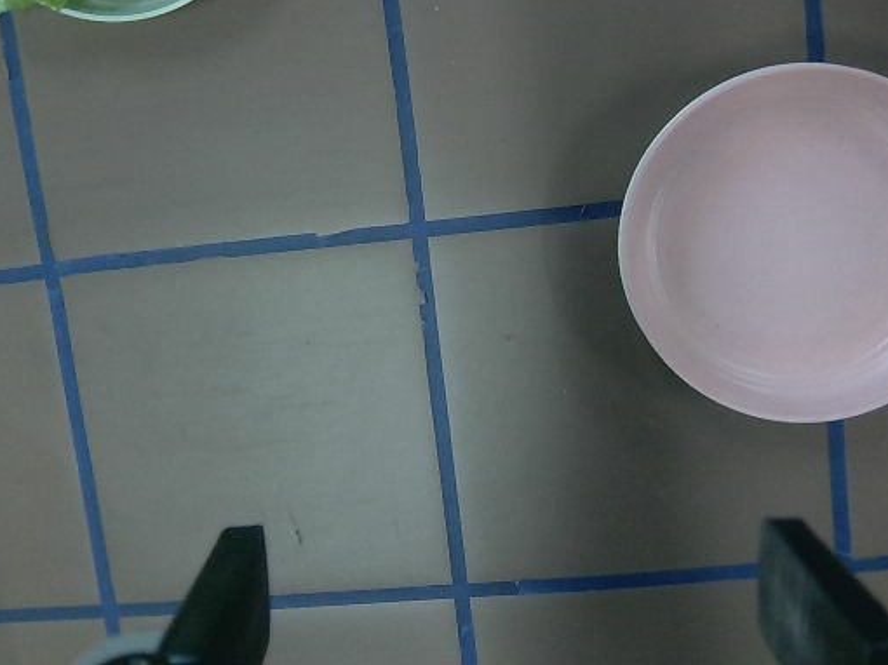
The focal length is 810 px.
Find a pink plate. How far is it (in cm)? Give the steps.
Position in the image: (807, 228)
Opposite edges: (807, 65), (807, 420)
Size in the image = 420 - 65 = 355 px
Real size ~ 20.1 cm
Depth = focal length * real size / size in the image = 810 * 20.1 / 355 = 45.9 cm
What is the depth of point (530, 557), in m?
0.524
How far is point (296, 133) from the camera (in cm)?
50.1
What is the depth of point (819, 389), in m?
0.475
